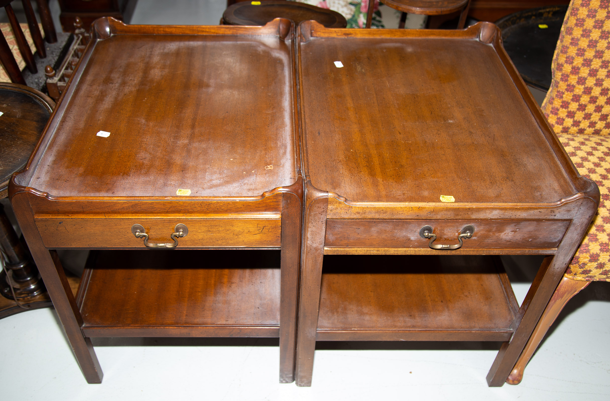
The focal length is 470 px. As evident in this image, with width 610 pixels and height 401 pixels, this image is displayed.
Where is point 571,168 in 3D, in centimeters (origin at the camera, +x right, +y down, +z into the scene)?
(66, -8, 116)

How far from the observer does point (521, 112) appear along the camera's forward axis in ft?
4.41

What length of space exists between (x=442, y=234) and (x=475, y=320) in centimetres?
46

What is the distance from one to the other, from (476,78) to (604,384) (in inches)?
43.4

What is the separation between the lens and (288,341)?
1364mm

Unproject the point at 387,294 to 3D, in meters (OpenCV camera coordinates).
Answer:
(0.26, 0.30, 1.49)

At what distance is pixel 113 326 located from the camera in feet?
4.43

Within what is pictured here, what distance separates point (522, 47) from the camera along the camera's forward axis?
2.26 meters

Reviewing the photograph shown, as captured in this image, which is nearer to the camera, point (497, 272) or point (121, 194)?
point (121, 194)

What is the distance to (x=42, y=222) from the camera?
1.06m

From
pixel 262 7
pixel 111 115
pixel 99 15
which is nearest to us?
pixel 111 115

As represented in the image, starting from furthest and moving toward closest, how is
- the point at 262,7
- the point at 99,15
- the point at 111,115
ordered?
1. the point at 99,15
2. the point at 262,7
3. the point at 111,115

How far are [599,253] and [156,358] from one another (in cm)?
139

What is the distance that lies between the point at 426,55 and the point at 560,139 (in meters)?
0.52

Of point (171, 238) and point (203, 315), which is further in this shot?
point (203, 315)

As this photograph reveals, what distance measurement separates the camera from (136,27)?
156 centimetres

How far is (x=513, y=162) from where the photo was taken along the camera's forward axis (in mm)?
1194

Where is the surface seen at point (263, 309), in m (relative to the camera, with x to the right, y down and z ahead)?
(-0.12, 0.33, 1.41)

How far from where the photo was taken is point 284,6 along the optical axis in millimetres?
2479

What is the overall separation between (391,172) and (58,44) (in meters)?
1.80

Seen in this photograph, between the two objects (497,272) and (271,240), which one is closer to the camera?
(271,240)

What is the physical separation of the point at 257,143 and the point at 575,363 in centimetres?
134

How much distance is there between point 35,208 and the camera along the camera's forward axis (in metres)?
1.03
